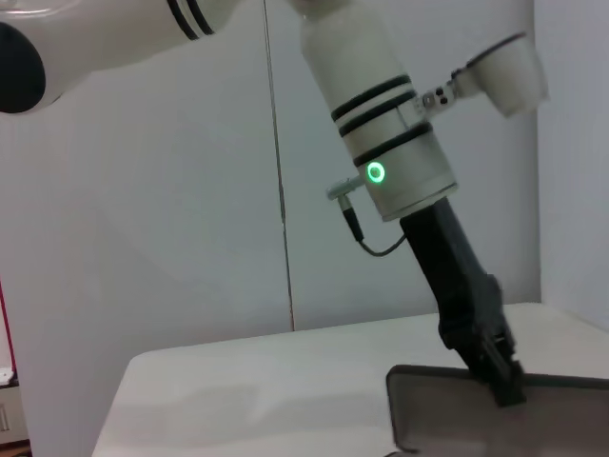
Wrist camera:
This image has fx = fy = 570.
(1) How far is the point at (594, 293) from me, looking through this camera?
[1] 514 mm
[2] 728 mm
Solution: [2] 728 mm
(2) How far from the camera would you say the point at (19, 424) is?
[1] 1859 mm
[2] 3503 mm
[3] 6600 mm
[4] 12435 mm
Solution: [1] 1859 mm
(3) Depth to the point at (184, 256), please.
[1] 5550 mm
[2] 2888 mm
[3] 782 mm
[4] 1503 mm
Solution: [3] 782 mm
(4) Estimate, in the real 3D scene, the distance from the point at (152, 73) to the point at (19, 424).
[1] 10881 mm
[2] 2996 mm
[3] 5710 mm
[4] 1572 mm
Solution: [4] 1572 mm
